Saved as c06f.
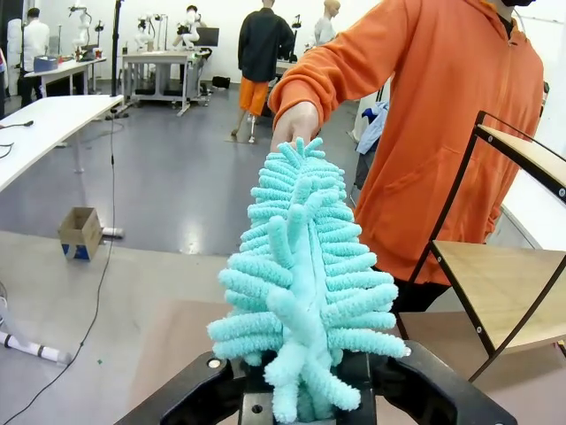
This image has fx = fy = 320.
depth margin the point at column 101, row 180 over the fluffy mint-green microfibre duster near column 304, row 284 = 2.28 m.
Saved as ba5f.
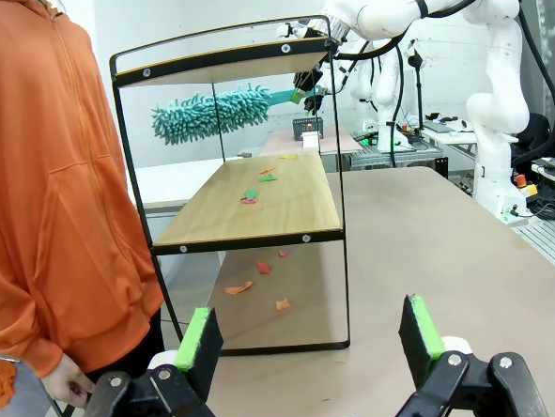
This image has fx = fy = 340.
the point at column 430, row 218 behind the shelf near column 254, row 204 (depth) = 0.28 m.
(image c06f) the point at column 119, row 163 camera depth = 2.68 m.
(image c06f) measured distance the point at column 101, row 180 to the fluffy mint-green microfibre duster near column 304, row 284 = 2.77 m.
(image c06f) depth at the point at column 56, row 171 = 2.39 m.
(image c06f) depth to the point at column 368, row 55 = 0.51 m.
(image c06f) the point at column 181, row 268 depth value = 1.75 m.
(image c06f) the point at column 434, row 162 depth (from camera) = 0.60 m.
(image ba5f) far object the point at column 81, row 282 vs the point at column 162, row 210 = The point at column 162, row 210.
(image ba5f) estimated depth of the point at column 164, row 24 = 2.71 m.
